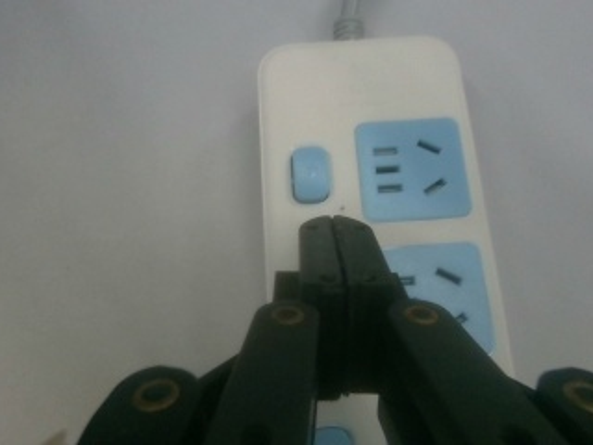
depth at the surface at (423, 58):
141 mm
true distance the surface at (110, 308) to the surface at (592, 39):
230 mm
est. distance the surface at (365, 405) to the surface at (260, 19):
161 mm
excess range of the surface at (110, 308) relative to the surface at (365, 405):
37 mm
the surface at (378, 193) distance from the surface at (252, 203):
53 mm
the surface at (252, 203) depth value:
159 mm
